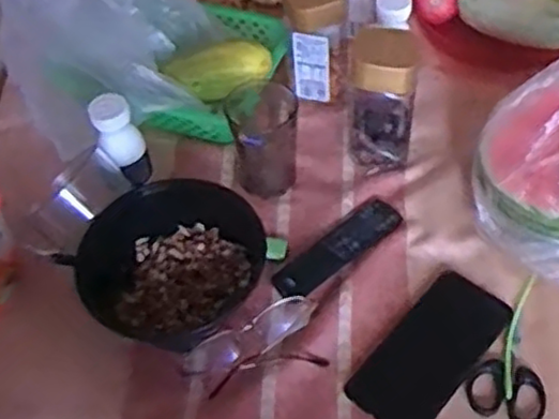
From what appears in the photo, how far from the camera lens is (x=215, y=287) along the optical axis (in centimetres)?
67.0

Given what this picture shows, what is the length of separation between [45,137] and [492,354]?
1.755 feet

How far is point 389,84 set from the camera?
0.692m

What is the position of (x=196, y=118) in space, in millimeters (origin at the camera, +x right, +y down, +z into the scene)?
(-91, -100, 799)

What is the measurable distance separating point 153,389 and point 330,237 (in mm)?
221

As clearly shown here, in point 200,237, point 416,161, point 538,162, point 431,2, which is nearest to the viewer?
point 538,162

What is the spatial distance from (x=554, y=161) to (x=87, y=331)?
43.4cm

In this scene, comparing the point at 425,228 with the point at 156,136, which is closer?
the point at 425,228

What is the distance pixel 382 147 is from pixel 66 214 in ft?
1.084

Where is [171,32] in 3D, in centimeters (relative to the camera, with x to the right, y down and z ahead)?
(-12.7, -20.8, 85.2)

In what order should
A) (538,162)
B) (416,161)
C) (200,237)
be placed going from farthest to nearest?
(416,161) > (200,237) > (538,162)

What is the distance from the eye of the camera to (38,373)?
64.1 cm

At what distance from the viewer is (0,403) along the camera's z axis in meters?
0.631

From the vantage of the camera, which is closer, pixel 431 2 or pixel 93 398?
pixel 93 398

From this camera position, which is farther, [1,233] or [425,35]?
[425,35]

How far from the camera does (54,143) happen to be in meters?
0.814

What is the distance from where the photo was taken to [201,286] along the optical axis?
2.230 ft

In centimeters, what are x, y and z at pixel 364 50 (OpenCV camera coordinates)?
(8.3, -15.4, 70.2)

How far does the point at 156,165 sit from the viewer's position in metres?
0.821

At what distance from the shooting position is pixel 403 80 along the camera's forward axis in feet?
2.266

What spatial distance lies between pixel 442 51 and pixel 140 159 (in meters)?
0.390

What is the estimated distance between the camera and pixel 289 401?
2.068ft

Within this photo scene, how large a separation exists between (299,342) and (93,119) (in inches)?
11.66
